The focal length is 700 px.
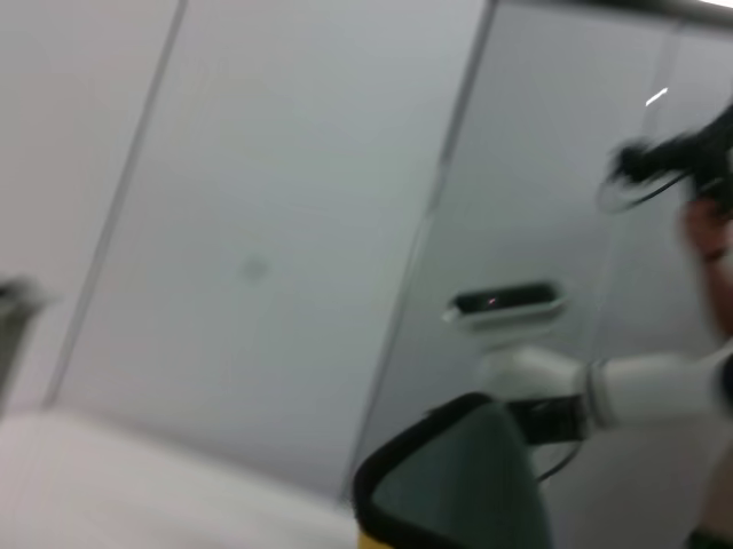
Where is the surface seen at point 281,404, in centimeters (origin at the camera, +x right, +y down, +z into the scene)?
(-10.4, 17.0, 93.3)

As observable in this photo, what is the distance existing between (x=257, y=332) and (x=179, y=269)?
13.3cm

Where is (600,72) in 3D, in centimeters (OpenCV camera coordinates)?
(33.7, -28.7, 98.3)

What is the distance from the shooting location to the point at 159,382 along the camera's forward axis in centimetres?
92.1

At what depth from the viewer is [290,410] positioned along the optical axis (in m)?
0.93

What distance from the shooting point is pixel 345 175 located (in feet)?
3.14

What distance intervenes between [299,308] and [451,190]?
26.4 centimetres

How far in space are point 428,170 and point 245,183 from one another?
0.25 m

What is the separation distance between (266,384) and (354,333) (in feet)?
0.45

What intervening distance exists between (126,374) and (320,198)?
1.134 feet

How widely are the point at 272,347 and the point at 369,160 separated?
0.29 m

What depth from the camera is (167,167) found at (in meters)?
0.94

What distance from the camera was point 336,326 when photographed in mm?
945

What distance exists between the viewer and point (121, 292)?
92.1cm

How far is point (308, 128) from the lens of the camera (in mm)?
956

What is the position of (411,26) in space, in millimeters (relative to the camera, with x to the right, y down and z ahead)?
(73, -350, 976)

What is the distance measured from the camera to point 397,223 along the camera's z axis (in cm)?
96.0

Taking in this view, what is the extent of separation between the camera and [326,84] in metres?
0.96
